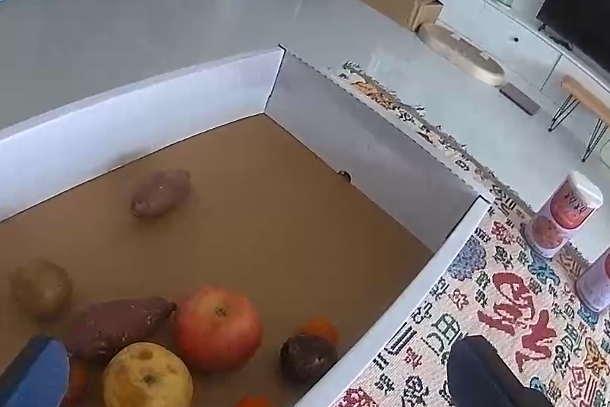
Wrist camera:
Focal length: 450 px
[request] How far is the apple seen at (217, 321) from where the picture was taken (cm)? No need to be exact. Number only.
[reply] 31
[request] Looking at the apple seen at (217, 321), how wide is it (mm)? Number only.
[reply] 64
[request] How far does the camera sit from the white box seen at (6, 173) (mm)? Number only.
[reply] 341
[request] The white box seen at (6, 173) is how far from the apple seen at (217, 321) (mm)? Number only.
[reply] 217
